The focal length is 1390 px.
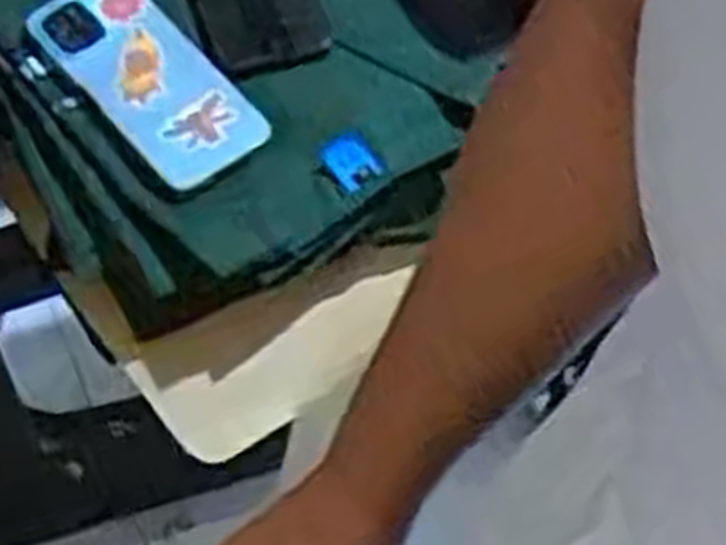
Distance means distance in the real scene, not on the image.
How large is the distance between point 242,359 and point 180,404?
5.0 cm

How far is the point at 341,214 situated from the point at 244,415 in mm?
142

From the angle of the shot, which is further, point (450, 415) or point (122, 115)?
point (122, 115)

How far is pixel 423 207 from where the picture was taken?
0.900 meters

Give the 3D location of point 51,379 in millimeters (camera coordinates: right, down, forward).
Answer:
(-349, 119, 1534)

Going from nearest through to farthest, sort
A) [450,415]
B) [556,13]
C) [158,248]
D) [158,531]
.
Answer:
[556,13]
[450,415]
[158,248]
[158,531]

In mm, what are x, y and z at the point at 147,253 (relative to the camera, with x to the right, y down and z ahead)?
(-132, -12, 848)

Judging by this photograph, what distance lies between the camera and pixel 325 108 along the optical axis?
88.7 centimetres

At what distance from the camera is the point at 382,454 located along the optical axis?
1.872 feet

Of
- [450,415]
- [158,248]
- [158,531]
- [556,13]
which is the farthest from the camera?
[158,531]

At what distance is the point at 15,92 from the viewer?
0.877 m

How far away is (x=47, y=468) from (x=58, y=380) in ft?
0.660

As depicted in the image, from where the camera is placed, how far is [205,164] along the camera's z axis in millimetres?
865

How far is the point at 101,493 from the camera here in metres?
1.393

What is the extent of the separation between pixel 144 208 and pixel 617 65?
445 mm

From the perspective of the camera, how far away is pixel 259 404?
34.66 inches

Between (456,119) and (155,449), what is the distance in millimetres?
665

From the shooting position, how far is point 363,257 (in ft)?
2.974

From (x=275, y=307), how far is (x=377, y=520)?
1.082 feet

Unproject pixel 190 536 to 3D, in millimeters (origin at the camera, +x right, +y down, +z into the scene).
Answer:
(-180, 277, 1438)

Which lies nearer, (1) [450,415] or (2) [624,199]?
(2) [624,199]

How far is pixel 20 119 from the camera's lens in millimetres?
861

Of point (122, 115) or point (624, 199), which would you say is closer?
point (624, 199)
